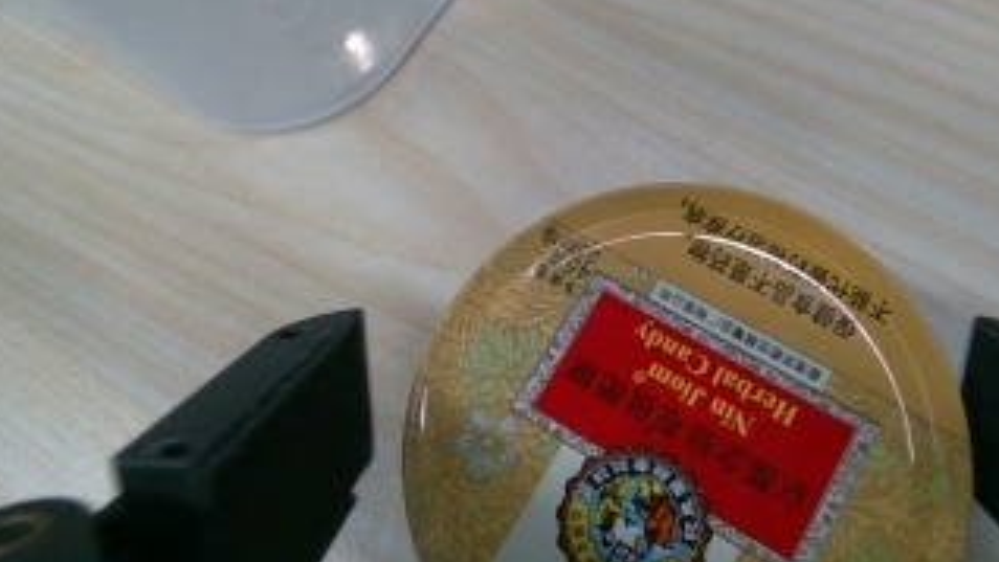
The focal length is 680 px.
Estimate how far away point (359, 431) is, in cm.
8.8
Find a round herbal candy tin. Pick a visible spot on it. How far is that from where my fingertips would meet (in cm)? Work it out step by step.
Where the fingertips would meet: at (646, 344), depth ≈ 11.2 cm
Round herbal candy tin: at (689, 469), depth ≈ 8.3 cm
Ahead = object depth − fingertip depth = 8.3 − 11.2 = -2.9 cm
Right of the fingertips ≈ 0.3 cm
Down from the fingertips ≈ 1.3 cm
Total distance = √(ahead² + right² + down²) = √((-2.9)² + 0.3² + 1.3²) = 3.2 cm
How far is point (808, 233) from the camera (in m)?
0.09
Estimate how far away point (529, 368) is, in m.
0.09
